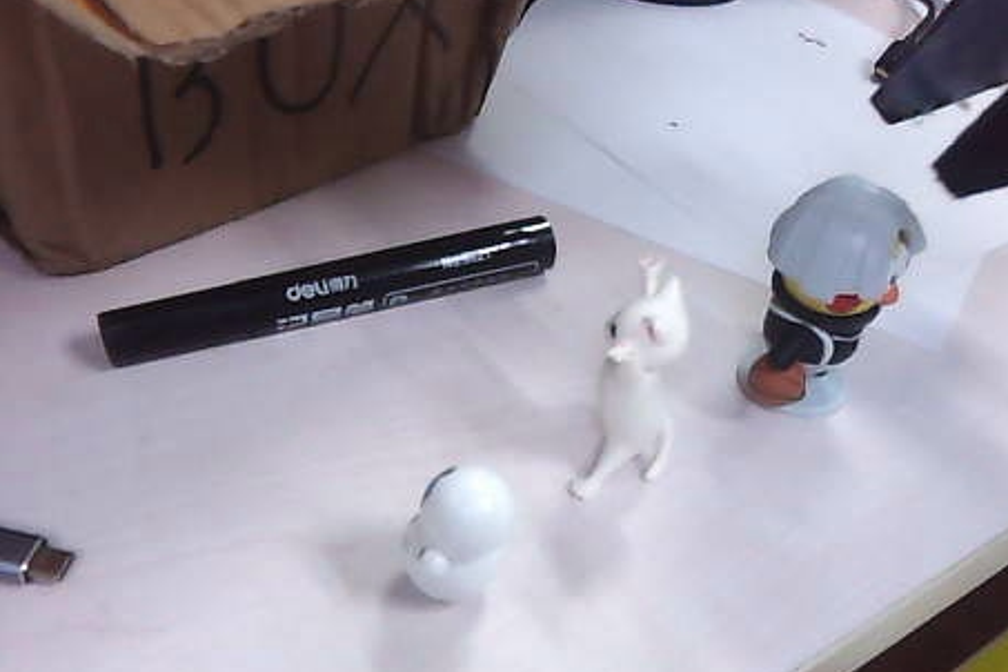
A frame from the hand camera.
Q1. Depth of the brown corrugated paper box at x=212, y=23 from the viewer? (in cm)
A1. Approx. 19 cm

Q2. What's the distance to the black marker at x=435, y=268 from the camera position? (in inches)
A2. Approx. 12 in

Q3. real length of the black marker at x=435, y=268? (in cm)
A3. Approx. 14 cm

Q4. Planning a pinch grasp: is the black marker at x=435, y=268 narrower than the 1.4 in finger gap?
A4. Yes

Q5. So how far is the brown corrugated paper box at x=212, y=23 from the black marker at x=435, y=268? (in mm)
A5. Approx. 126 mm

